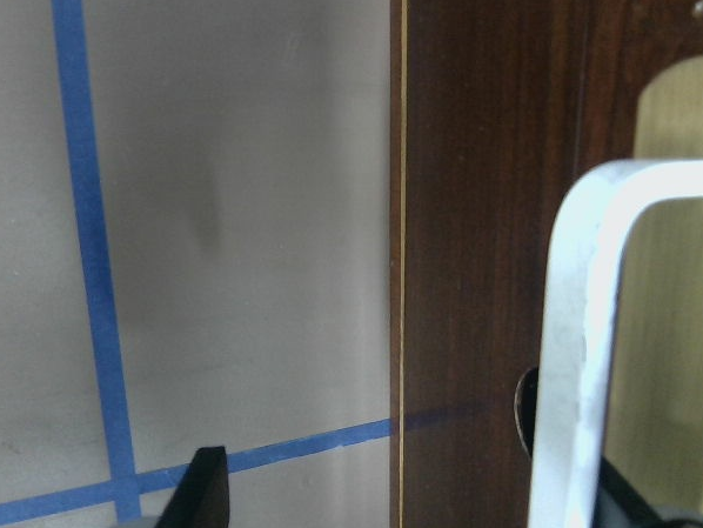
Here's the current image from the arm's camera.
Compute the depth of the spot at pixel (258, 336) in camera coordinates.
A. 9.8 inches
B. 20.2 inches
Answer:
A
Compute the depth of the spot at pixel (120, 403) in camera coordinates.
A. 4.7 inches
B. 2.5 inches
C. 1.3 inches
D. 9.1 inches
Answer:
D
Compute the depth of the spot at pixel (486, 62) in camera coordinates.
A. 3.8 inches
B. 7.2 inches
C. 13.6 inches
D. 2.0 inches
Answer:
B
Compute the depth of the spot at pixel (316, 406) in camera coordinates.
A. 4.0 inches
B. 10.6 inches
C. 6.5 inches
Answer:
B
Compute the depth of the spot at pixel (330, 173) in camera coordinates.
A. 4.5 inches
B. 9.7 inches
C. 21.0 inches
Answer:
B
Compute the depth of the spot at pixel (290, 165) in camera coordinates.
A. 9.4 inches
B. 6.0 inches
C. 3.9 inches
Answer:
A
